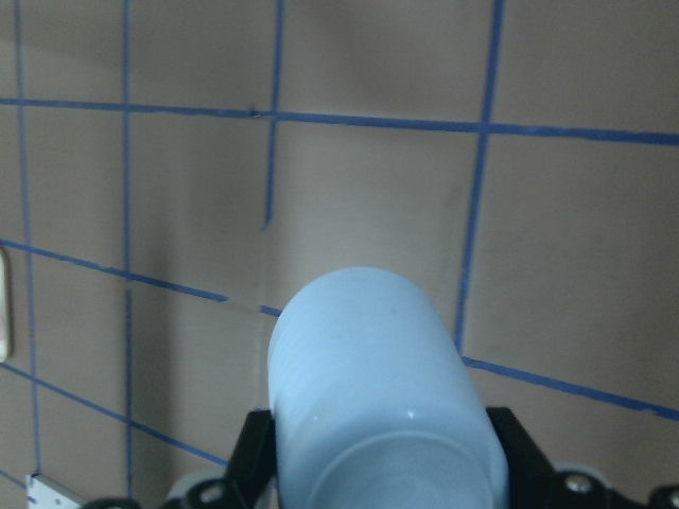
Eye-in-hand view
In camera coordinates, the spot at pixel [411, 115] has a depth of 505 mm.
When the spot at pixel [408, 45] and the spot at pixel [431, 467] are compared by distance to the camera, the closer is the spot at pixel [431, 467].
The distance between the lens and the spot at pixel [428, 127] is 499 mm.
The spot at pixel [438, 274] has a depth from the camera of 515 mm.
The 3D distance between the spot at pixel [411, 115] and the spot at pixel [428, 127] comes to 23 mm.
The spot at pixel [433, 284] appears at a camera distance of 520 mm.
